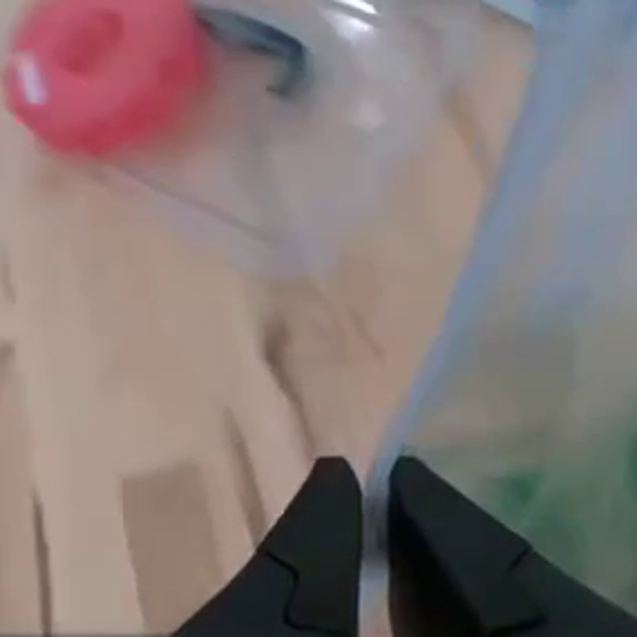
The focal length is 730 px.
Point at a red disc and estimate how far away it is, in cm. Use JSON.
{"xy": [106, 59], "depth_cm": 44.3}
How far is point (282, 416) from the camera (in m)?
0.353
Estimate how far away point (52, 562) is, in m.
0.364
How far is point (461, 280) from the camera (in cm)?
35.0
